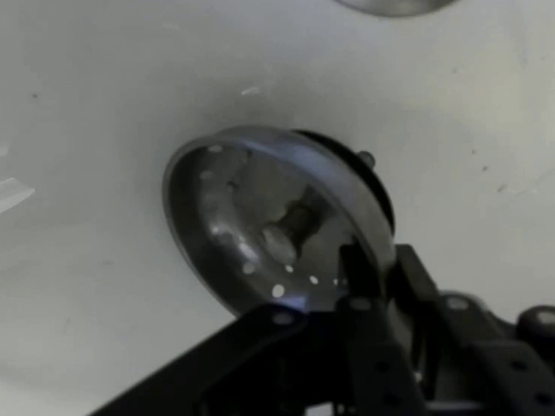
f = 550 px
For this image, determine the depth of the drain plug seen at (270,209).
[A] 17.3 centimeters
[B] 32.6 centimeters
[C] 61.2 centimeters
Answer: A
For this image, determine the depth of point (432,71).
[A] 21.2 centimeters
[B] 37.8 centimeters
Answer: A
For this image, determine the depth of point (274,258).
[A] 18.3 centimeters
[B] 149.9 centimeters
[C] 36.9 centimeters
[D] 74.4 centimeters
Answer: A
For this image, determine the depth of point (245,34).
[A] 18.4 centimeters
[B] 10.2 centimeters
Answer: A
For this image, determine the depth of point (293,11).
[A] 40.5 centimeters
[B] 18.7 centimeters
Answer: B
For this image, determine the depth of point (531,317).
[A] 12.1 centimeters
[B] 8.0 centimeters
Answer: A
